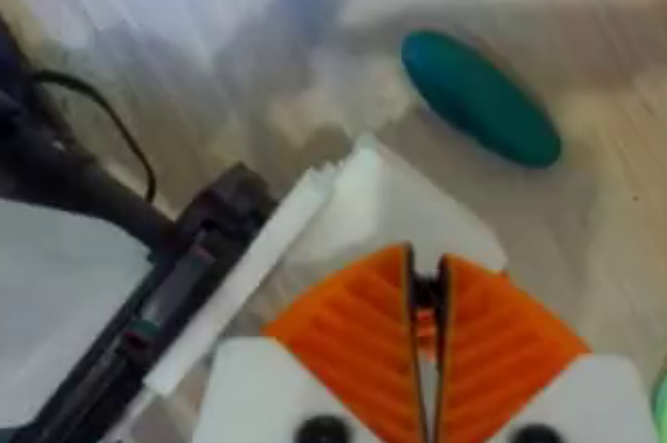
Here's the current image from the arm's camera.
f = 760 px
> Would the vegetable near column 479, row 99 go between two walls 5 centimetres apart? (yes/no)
yes
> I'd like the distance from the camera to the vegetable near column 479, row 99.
0.346 metres
